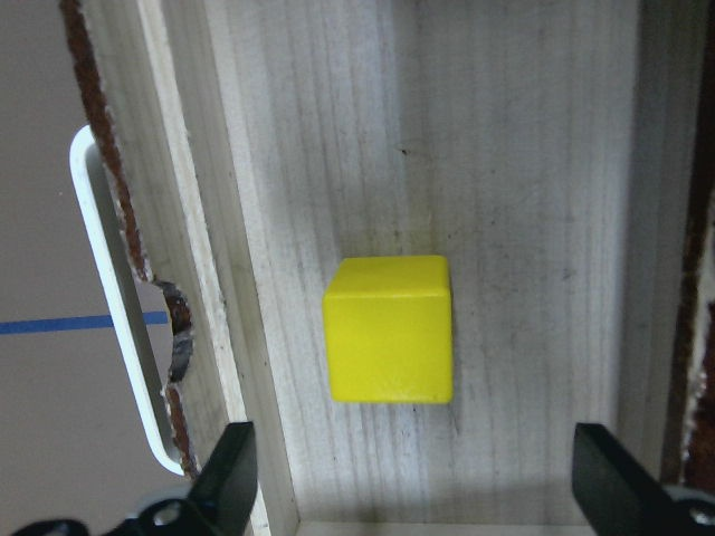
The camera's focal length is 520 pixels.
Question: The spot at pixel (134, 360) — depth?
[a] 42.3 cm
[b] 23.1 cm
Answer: b

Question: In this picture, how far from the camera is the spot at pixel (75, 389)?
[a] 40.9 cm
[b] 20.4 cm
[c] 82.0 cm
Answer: a

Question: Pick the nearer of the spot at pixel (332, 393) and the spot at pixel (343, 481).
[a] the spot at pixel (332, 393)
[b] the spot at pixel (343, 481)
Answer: a

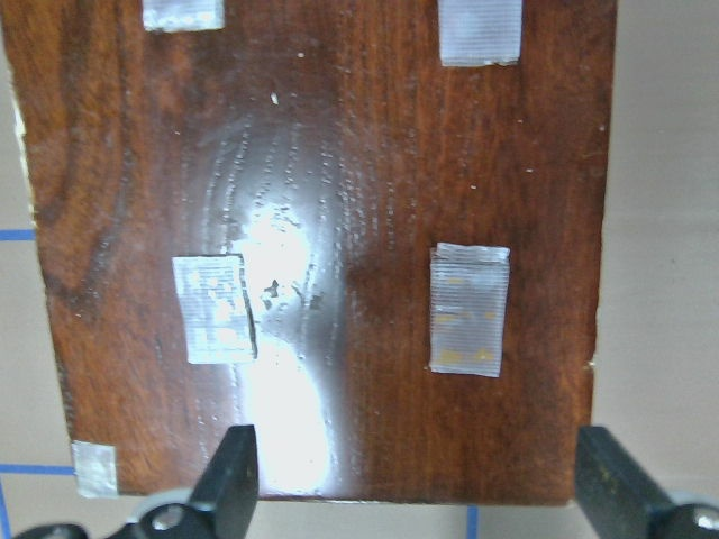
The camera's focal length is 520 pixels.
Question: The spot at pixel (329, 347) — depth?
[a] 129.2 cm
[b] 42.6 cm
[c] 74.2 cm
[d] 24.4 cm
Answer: d

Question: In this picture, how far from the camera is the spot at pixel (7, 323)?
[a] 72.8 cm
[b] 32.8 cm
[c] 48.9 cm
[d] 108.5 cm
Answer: c

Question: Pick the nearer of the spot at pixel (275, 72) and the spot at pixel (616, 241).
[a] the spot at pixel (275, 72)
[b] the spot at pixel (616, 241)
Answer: a

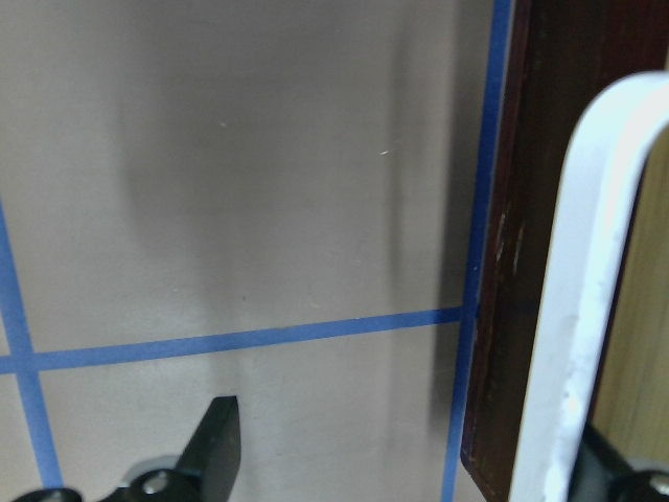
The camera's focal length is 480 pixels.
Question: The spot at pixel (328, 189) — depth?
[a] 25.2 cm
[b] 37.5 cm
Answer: a

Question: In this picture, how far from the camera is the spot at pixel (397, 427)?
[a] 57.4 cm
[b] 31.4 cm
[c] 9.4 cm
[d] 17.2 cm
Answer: b

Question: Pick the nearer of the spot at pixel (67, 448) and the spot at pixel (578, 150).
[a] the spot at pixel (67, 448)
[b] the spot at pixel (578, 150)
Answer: b

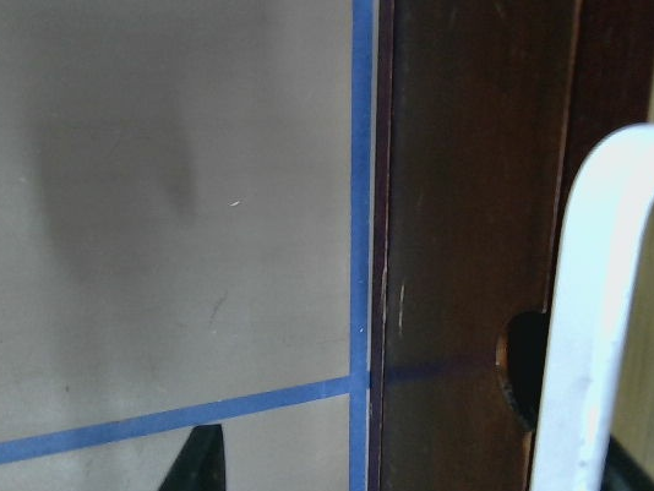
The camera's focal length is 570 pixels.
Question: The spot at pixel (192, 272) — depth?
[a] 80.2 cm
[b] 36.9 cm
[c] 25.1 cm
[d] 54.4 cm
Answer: c

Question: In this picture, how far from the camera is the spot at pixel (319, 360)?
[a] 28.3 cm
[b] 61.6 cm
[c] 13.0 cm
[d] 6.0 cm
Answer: a

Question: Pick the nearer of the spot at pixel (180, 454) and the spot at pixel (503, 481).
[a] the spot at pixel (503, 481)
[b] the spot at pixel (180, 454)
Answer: b

